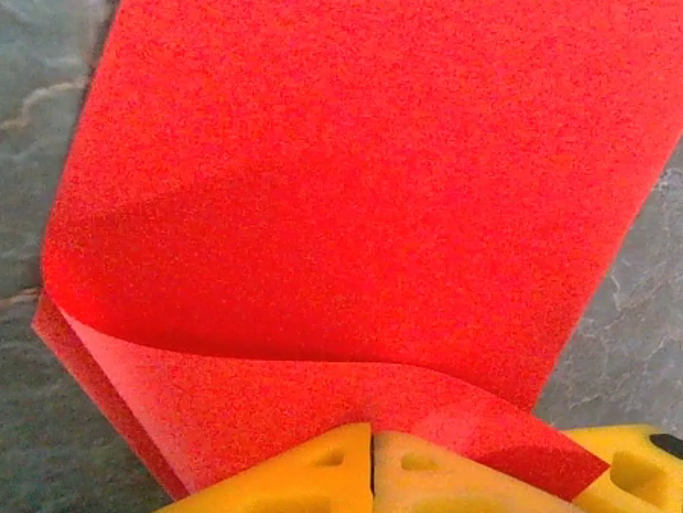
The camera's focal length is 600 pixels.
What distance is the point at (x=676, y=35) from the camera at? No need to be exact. 10 centimeters
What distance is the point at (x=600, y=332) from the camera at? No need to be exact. 13 centimeters
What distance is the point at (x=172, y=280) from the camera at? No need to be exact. 7 centimeters
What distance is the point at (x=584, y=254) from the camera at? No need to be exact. 11 centimeters
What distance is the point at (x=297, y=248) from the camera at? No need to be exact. 8 centimeters
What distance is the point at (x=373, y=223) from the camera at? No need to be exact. 8 centimeters
